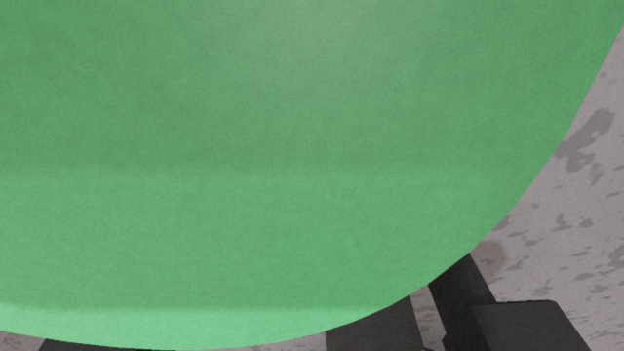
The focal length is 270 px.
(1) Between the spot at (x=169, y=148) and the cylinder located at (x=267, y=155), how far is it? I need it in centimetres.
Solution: Approximately 0.5 cm.
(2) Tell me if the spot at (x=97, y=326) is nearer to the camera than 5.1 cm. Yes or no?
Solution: Yes
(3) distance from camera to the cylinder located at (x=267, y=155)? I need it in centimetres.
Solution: 1.3 cm from the camera.
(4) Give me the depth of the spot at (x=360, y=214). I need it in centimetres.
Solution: The depth is 1.6 cm.
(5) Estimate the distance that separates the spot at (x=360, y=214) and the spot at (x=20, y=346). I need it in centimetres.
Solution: Around 29.7 cm.
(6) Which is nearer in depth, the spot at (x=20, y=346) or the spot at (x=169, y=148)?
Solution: It's the spot at (x=169, y=148).
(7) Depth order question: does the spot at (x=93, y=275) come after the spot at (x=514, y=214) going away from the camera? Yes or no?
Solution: No
